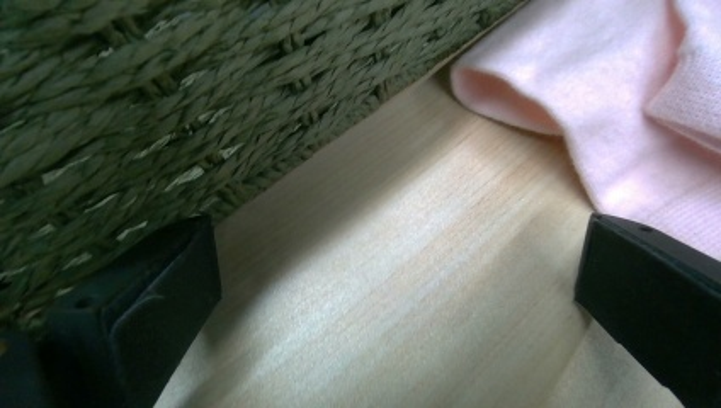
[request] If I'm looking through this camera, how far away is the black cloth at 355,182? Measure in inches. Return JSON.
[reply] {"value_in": null}
[request] distance from point 366,28 to point 22,254? Measure in inches. Return JSON.
[reply] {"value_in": 3.4}
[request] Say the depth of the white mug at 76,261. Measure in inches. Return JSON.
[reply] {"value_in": null}
